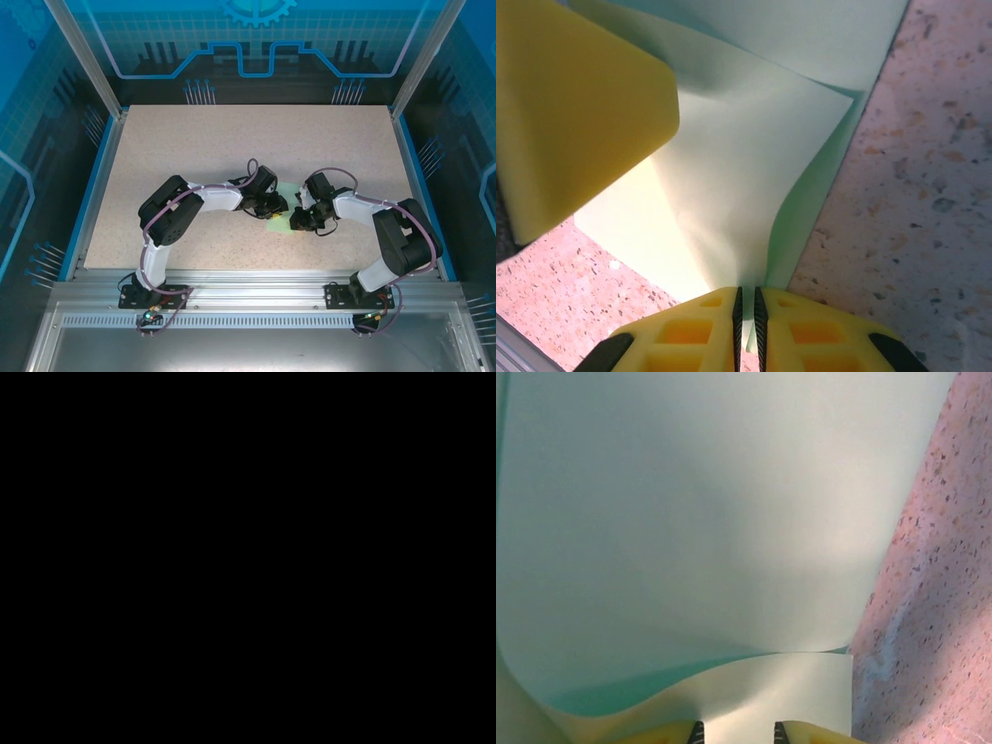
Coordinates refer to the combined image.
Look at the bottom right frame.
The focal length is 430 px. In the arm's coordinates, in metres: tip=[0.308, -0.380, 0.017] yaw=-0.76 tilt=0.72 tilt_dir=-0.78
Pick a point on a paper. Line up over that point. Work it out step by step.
Paper: pixel (698, 481)
Spot straight below the gripper: (715, 720)
Error right in the image ≈ -0.001 m
Error up in the image ≈ 0.055 m
Image right, in the arm's axes = (cos(yaw), sin(yaw)) = (cos(-0.76), sin(-0.76)) = (0.725, -0.689)
Image up, in the arm's axes = (-sin(yaw), cos(yaw)) = (0.689, 0.725)
Move = error right * image right + error up * image up = -0.001 * (0.725, -0.689) + 0.055 * (0.689, 0.725) = (0.037, 0.041) m
Target = tip + move = (0.308, -0.380) + (0.037, 0.041) = (0.345, -0.339) m
Distance to move = sqrt(0.037^2 + 0.041^2) = 0.055 m
Lined up to begin with (within 0.02 m)? 0.055 >= 0.02, so no
